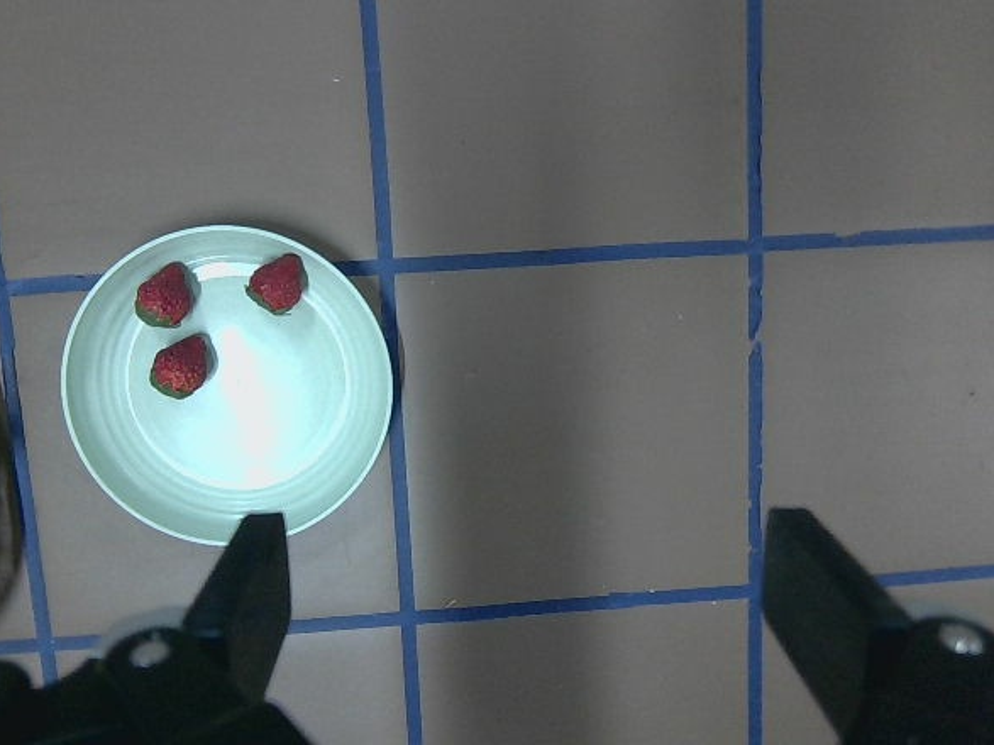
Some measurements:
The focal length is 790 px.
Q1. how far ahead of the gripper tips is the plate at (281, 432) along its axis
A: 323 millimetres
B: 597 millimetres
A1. A

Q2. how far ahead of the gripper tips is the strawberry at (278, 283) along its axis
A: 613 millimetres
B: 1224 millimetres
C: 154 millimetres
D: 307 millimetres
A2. D

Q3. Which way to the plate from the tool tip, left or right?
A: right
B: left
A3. B

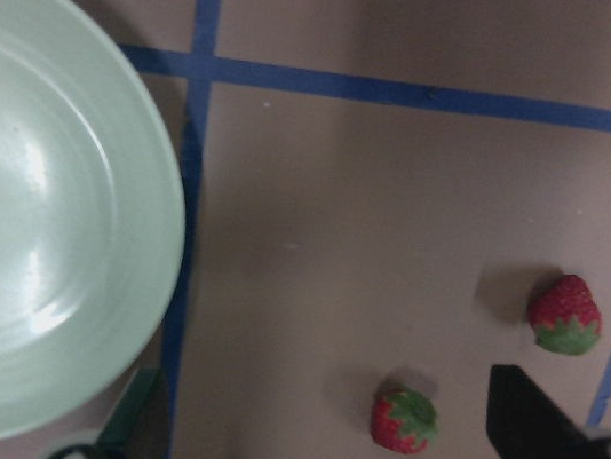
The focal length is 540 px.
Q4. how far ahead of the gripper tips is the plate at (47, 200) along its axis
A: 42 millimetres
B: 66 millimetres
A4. B

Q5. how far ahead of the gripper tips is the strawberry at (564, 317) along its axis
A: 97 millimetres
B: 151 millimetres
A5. A

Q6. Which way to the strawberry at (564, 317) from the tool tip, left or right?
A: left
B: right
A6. B

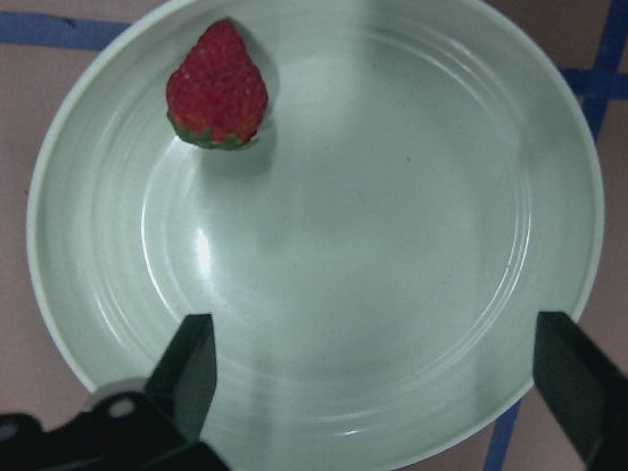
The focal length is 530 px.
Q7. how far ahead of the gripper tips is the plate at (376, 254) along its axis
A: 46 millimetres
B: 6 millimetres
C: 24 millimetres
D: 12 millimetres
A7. A

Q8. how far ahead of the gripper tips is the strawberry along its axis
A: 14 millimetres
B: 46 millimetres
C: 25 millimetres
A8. A

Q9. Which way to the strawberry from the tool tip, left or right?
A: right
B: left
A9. B

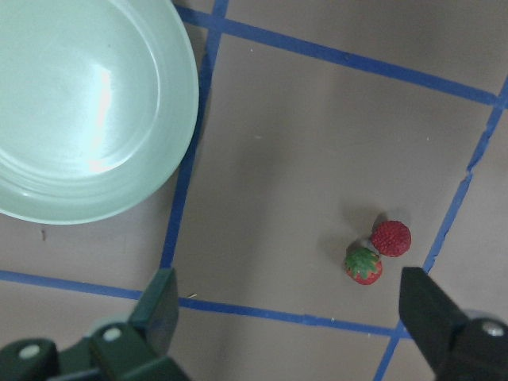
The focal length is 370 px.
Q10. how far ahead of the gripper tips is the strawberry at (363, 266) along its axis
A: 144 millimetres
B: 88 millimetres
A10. A

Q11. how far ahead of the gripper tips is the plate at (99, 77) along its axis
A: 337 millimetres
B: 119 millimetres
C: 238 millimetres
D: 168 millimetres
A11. B

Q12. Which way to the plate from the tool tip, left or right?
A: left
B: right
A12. A

